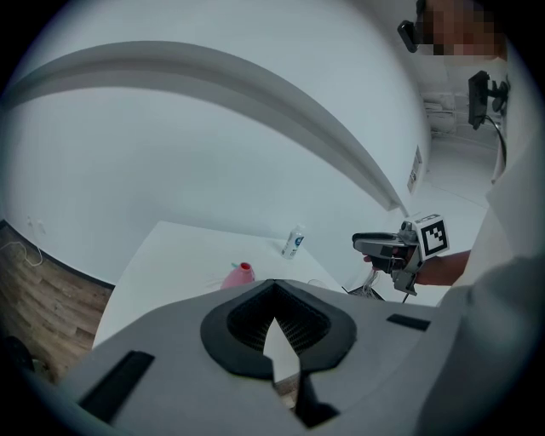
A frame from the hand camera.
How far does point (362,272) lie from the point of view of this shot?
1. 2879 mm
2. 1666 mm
2. 1666 mm
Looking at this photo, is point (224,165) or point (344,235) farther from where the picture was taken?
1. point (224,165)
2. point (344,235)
2. point (344,235)
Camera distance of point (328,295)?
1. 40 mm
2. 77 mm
2. 77 mm
